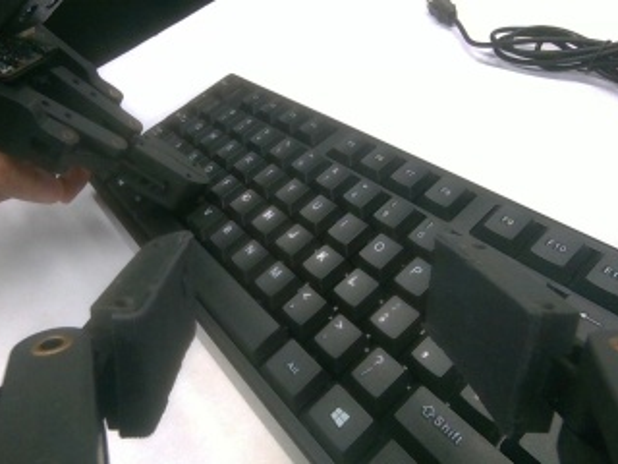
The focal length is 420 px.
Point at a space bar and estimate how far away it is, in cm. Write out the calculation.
Location: (255, 333)
Endpoints: (217, 320), (244, 293)
Span in pixels = √((244 − 217)² + (320 − 293)²) = 38 px
True span ≈ 1.6 cm
Distance = focal length × true span / span in pixels = 420 × 1.6 / 38 = 17.7 cm
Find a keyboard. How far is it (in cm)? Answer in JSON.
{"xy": [323, 209], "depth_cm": 19.4}
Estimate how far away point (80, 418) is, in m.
0.051
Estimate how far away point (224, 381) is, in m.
0.175
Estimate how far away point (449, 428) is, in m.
0.125
